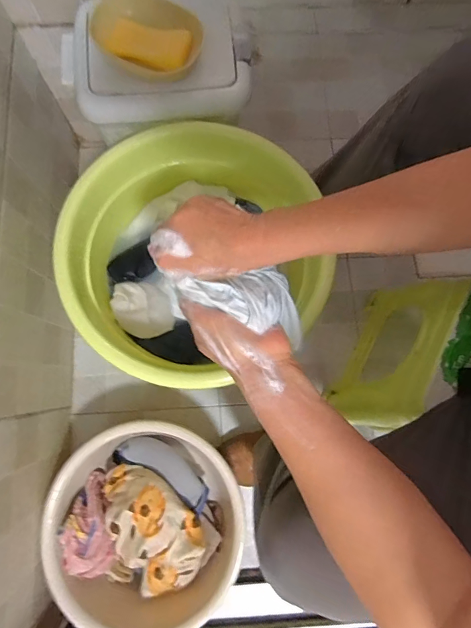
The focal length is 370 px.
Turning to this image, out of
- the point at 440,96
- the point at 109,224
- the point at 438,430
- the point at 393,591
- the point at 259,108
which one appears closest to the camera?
the point at 393,591

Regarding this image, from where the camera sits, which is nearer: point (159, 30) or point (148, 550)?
point (159, 30)

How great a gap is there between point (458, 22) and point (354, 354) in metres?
0.937

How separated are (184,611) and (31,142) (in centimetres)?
82.2

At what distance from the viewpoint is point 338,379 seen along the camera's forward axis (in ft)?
2.500

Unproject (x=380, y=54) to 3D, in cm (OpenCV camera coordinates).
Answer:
(35.7, -64.3, 91.4)

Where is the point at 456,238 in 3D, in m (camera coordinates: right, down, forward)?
(0.171, -0.059, 0.297)

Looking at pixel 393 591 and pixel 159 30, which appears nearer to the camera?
pixel 393 591

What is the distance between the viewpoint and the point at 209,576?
0.666 m

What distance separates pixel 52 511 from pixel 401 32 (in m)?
1.285

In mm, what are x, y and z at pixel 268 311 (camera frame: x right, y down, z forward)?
(30, -3, 345)

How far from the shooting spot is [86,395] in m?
0.743

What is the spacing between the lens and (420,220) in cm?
29.2

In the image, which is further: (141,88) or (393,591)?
(141,88)

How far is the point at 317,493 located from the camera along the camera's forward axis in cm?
29.1

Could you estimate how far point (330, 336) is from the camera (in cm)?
79.1

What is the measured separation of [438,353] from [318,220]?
33.2cm

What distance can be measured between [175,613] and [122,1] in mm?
900

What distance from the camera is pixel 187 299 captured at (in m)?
0.345

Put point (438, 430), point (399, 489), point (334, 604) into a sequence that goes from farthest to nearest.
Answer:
point (438, 430) > point (334, 604) > point (399, 489)

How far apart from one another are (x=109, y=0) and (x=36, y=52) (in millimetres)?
241

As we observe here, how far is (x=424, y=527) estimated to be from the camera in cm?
27.7

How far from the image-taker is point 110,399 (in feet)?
2.472
